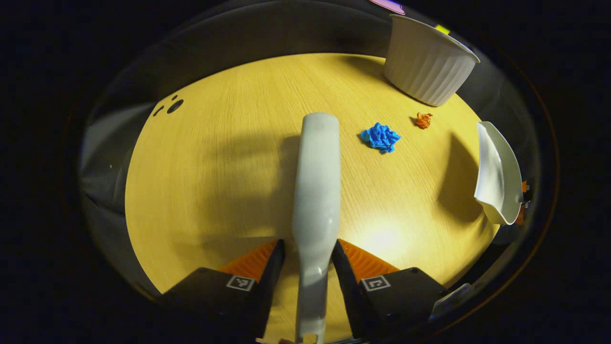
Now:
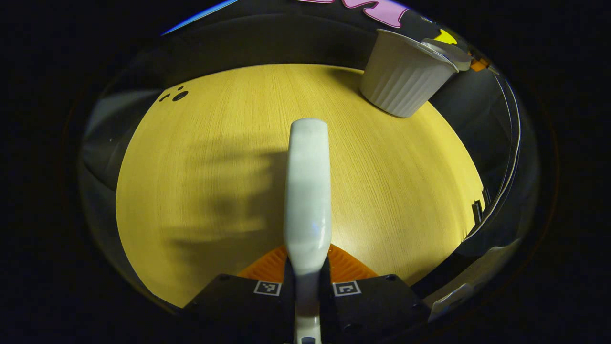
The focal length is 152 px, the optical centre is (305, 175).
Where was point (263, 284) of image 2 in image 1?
on the gripper
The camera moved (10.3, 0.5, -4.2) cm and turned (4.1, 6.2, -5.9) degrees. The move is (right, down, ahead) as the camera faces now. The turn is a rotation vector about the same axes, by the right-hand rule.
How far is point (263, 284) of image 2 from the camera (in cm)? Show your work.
In image 1: it moves with the camera, so can't triangulate
Estimated depth ≈ 6.4 cm
